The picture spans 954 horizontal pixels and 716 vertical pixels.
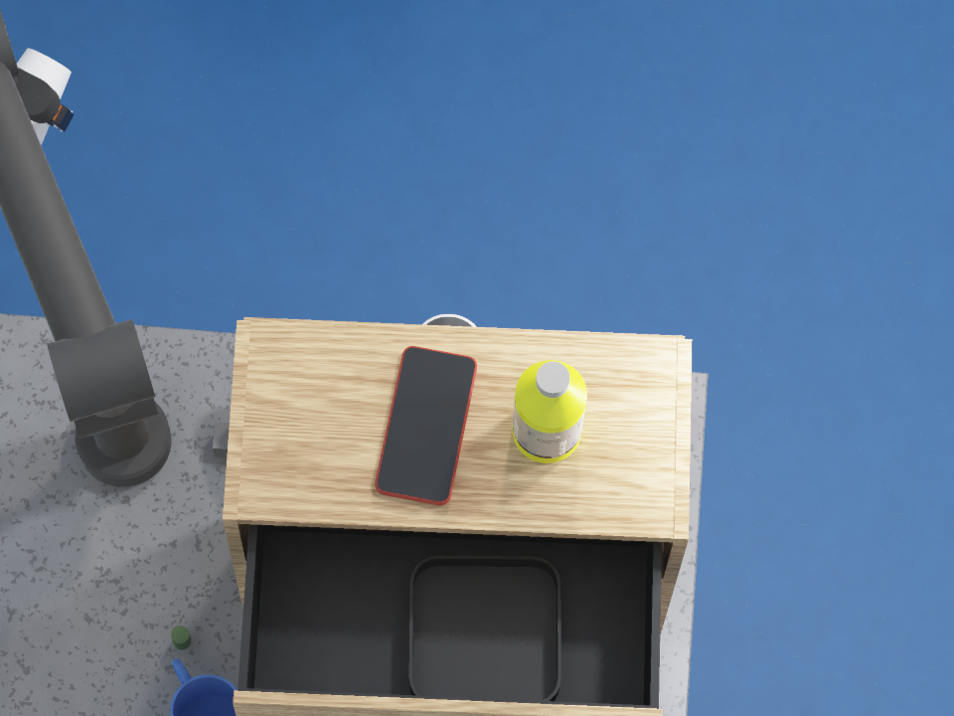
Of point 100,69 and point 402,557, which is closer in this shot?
point 402,557

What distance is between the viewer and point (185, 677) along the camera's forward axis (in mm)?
3193

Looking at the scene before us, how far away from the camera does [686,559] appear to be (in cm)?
332.5

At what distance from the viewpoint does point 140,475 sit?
331.8cm

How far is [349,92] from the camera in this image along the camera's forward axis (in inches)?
177.40

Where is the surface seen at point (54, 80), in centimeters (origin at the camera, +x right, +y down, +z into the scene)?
(-48.0, -31.5, 335.0)

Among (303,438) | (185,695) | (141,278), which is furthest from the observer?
(141,278)

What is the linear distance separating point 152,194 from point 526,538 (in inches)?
67.70

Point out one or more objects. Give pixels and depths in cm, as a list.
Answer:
- cap (181, 637): 325.6 cm
- mug (202, 694): 325.1 cm

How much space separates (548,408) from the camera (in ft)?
8.691

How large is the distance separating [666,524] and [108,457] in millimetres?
826

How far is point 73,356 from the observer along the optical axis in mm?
2911

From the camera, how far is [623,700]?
2825 mm

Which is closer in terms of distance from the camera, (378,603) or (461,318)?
(378,603)

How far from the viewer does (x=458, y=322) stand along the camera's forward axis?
10.882 feet

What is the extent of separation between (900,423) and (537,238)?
0.606 meters

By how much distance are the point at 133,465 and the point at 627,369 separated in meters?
0.751

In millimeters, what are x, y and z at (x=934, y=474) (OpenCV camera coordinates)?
(669, 171, 4313)
